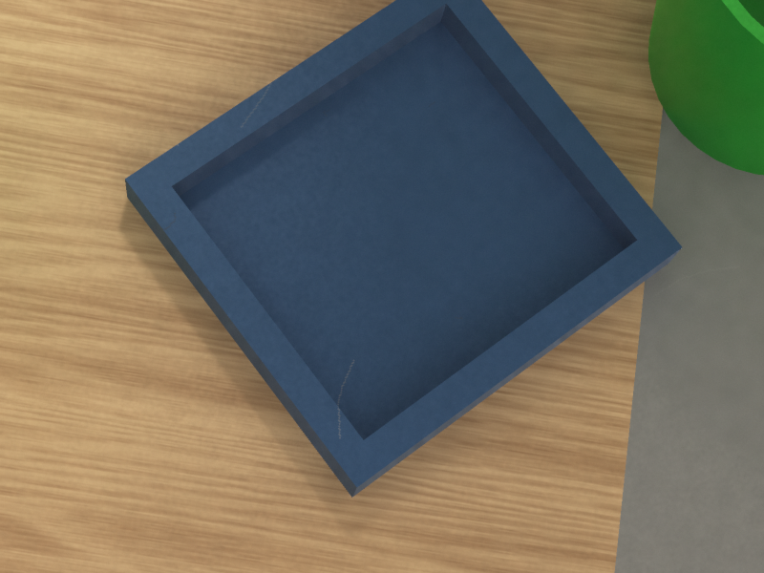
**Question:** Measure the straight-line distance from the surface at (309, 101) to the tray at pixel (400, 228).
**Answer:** about 3.9 cm

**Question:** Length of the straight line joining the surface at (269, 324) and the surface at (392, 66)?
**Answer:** about 7.8 cm

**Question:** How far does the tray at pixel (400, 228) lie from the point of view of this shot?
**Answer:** about 43.8 cm

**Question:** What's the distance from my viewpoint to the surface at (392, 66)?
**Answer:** about 45.0 cm

